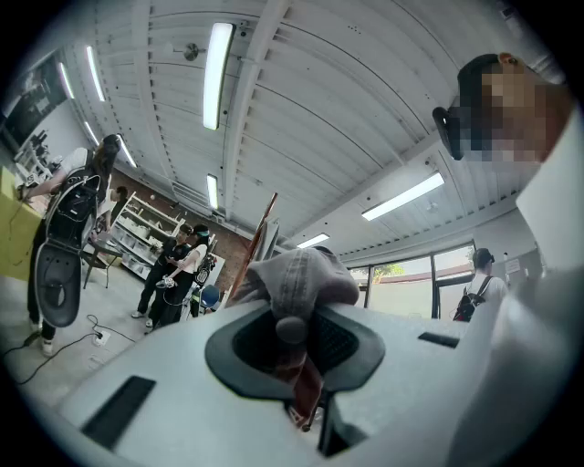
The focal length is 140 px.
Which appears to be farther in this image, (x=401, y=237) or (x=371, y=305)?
(x=371, y=305)

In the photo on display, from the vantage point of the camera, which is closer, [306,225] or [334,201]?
[334,201]

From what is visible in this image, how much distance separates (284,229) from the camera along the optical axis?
13.296 feet

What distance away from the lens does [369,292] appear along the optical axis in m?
3.42

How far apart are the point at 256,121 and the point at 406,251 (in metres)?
3.87

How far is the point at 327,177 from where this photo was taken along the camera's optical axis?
6.683 feet

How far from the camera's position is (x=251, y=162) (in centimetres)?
217.7

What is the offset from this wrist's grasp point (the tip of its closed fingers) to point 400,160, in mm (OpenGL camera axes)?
(1202, 869, -1093)

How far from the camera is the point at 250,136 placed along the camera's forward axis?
1726mm

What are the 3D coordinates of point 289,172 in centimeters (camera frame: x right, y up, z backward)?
(-3.9, 99.5, -217.4)

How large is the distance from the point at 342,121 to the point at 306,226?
7.600 feet

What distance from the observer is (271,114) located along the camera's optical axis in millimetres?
1387

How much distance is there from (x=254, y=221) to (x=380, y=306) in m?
4.28

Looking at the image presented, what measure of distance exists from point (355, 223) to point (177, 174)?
474.7cm

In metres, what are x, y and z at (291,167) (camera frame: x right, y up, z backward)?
(-0.008, 1.039, -2.061)

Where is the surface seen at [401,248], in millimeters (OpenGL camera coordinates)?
(2601, -376, -2748)

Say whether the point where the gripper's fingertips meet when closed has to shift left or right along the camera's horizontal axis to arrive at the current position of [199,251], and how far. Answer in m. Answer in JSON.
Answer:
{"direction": "left", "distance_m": 1.142}

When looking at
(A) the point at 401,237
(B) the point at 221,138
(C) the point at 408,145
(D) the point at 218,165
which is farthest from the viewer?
(A) the point at 401,237

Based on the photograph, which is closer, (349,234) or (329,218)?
(329,218)

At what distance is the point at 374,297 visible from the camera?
323.0 cm

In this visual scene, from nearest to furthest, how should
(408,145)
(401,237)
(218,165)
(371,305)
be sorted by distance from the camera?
(408,145)
(218,165)
(401,237)
(371,305)

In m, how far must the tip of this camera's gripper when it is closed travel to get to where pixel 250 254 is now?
0.63

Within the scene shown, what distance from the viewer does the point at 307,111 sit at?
1269 millimetres

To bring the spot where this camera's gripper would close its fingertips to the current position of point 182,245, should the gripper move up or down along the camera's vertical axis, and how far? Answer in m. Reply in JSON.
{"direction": "down", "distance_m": 0.143}

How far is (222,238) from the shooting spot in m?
4.11

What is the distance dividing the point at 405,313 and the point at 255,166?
14.276 ft

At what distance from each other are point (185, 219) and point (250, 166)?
9.925ft
